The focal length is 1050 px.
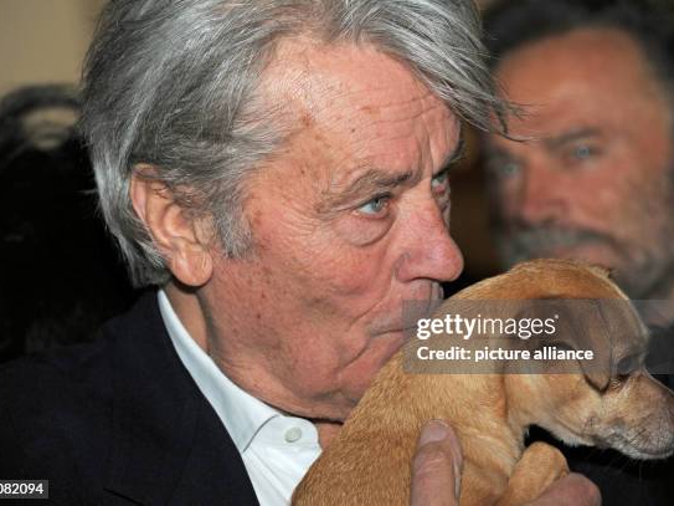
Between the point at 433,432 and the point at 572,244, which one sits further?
the point at 572,244

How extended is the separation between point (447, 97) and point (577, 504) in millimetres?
881

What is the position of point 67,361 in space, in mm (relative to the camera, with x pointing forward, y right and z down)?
(2482, -639, 256)

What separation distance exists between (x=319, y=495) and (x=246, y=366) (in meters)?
0.34

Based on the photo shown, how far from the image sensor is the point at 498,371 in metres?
2.34

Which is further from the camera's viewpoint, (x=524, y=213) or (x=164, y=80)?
(x=524, y=213)

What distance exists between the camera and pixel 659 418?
2414mm

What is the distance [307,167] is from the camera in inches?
84.3

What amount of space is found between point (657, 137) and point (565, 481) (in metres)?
2.57

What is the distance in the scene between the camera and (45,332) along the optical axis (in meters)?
3.02

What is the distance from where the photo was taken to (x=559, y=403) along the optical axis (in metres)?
2.38

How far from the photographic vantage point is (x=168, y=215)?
2323 millimetres

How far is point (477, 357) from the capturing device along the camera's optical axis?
2.32 metres

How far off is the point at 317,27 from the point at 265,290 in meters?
0.56

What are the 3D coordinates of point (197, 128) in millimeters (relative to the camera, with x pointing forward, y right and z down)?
(2208, -293, -262)

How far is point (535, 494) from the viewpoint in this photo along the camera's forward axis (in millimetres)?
2181

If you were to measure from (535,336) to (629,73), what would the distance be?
2423 millimetres

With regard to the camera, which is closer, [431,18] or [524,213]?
[431,18]

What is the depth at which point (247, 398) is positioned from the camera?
7.69 feet

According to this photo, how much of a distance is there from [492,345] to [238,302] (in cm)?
57

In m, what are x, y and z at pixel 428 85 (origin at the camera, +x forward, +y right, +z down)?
(2.21, 0.19, -0.35)
